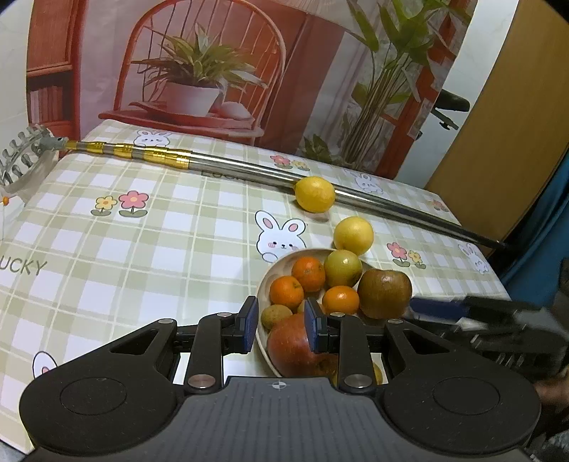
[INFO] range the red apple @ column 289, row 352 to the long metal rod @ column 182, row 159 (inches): 13
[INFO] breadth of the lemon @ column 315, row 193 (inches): 2
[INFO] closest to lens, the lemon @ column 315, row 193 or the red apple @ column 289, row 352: red apple
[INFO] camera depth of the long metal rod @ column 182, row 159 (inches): 15
